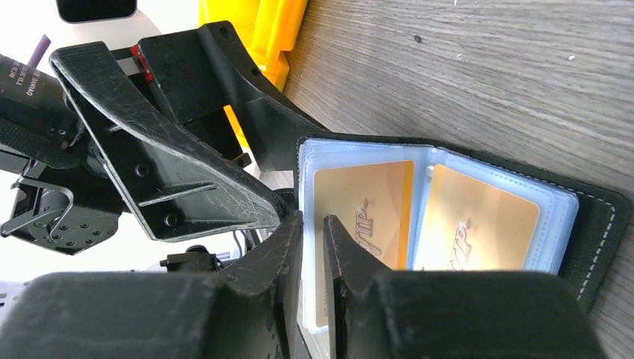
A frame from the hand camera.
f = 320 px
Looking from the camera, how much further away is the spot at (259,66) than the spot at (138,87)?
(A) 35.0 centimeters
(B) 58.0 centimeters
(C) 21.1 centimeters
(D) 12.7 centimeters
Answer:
(D) 12.7 centimeters
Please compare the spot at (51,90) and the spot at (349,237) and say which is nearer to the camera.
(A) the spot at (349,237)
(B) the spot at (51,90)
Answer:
(A) the spot at (349,237)
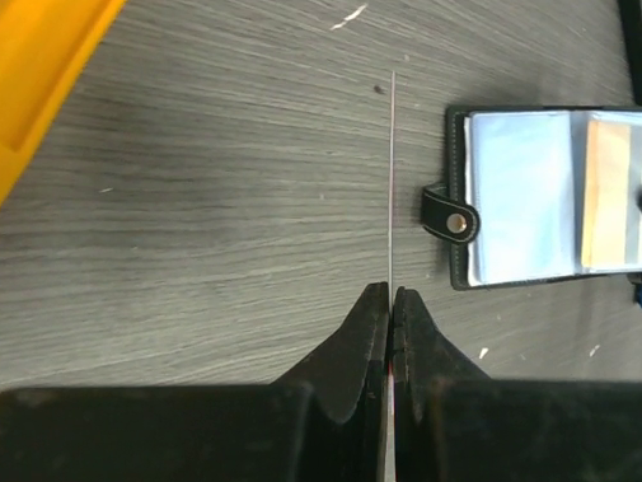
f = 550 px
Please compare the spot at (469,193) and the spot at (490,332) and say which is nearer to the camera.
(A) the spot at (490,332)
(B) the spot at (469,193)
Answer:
(B) the spot at (469,193)
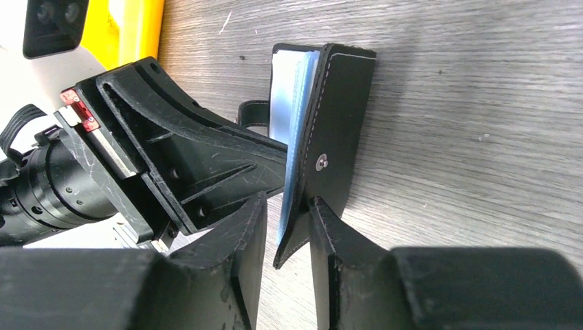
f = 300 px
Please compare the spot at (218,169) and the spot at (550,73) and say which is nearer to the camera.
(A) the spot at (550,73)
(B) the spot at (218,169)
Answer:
(A) the spot at (550,73)
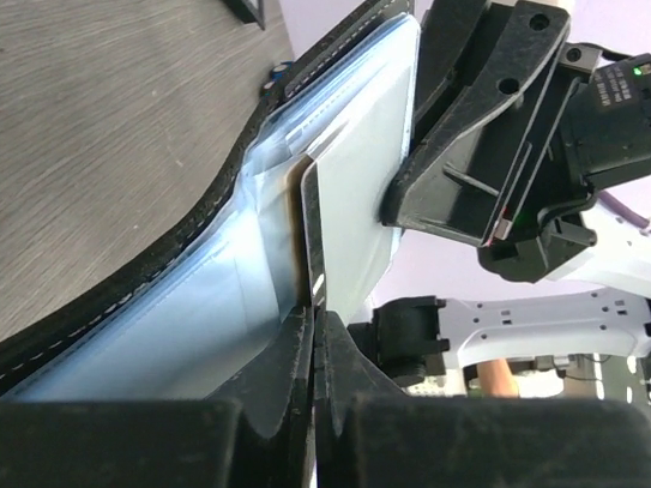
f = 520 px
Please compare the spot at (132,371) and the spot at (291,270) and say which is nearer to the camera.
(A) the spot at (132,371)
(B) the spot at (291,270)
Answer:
(A) the spot at (132,371)
